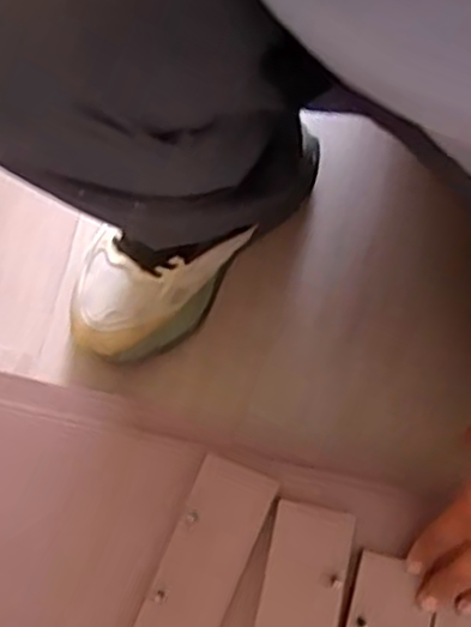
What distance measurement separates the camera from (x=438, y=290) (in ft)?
2.53

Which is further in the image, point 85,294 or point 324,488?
point 85,294

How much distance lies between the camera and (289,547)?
24.31 inches

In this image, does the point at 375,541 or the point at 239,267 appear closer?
the point at 375,541

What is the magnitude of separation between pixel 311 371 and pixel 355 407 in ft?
0.18

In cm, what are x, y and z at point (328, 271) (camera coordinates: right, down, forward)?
(9.1, -4.0, 79.0)

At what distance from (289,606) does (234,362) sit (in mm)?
240

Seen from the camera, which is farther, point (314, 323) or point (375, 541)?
point (314, 323)

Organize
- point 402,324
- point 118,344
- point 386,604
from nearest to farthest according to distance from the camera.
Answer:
point 386,604 < point 118,344 < point 402,324

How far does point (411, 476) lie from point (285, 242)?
25.0cm

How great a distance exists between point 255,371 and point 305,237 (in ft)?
0.46

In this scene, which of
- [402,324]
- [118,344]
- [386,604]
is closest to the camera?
[386,604]

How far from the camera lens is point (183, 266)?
0.70m

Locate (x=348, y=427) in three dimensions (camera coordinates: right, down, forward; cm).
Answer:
(10.5, 10.7, 75.5)

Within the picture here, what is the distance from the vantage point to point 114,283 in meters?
0.71

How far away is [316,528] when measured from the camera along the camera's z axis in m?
0.62

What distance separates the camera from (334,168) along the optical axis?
78.9 centimetres

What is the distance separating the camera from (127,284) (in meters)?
0.70

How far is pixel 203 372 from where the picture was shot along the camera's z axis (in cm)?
76.3

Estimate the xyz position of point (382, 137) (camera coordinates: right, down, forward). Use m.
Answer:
(0.142, -0.170, 0.783)

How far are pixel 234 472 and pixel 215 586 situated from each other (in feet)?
0.28

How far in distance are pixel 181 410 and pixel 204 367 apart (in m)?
0.05

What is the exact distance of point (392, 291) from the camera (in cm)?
78.1
